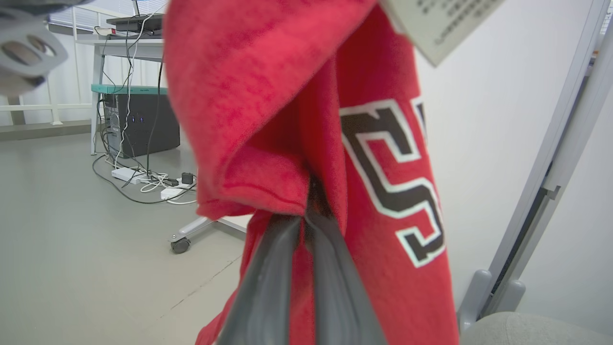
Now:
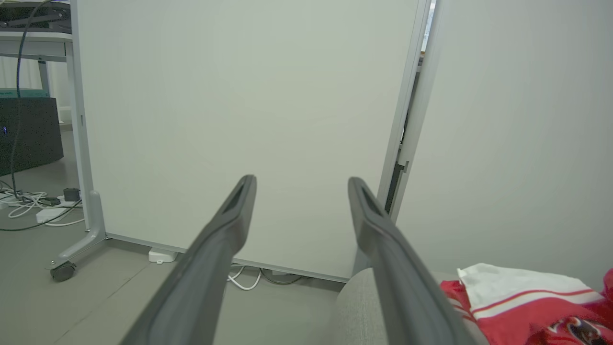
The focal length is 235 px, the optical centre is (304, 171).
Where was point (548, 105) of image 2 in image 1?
out of view
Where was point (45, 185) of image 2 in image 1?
[166, 167]
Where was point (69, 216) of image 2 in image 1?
[185, 196]
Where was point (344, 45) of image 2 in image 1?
[489, 43]
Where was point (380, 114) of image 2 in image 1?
[528, 126]
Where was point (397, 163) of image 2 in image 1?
[543, 186]
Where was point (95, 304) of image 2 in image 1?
[204, 280]
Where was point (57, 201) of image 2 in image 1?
[176, 182]
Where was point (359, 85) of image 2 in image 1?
[503, 90]
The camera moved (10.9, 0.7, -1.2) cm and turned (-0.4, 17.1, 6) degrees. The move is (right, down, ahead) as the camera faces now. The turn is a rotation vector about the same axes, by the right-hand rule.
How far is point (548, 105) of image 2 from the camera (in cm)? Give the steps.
Same point in image 1: out of view, so can't triangulate
Depth ≈ 55.3 cm
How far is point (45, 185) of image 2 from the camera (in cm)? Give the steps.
Same point in image 1: (166, 167)
Lens distortion: too large to triangulate
Depth ≈ 136.6 cm
